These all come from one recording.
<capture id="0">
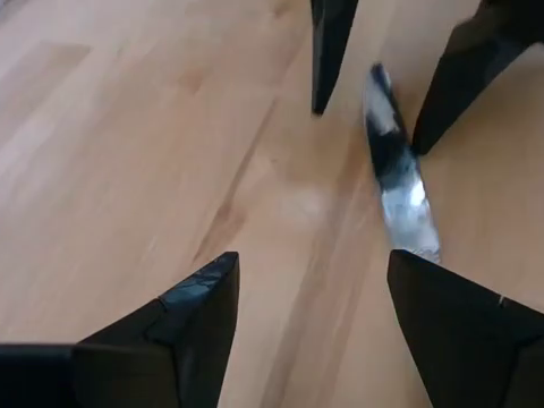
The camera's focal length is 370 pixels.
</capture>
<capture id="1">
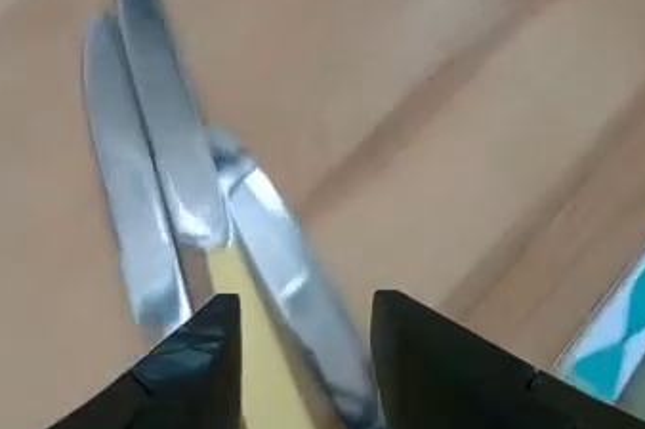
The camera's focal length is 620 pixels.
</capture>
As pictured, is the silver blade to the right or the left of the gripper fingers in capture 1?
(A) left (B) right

A

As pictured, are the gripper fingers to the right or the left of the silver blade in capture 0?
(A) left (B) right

A

